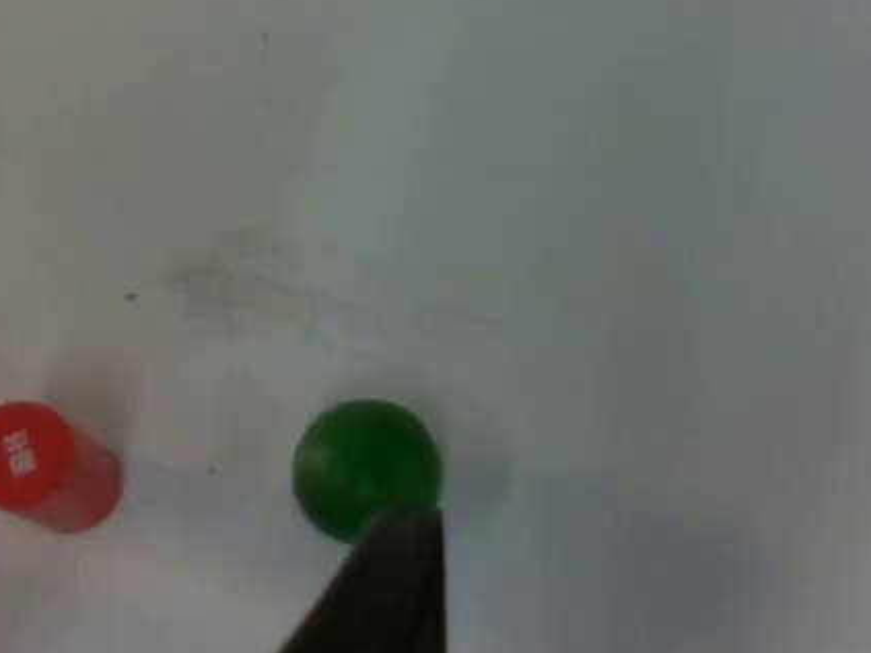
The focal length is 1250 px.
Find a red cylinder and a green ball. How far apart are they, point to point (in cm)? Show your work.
Red cylinder: at (33, 466), depth ≈ 33.7 cm
Green ball: at (367, 460), depth ≈ 36.4 cm
Difference across the image ≈ 8.6 cm
Depth difference = 36.4 - 33.7 = 2.7 cm
Distance = √(difference across the image² + depth difference²) = √(8.6² + 2.7²) = 9.0 cm
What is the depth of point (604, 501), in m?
0.404
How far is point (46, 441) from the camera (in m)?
0.339
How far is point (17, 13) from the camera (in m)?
0.453
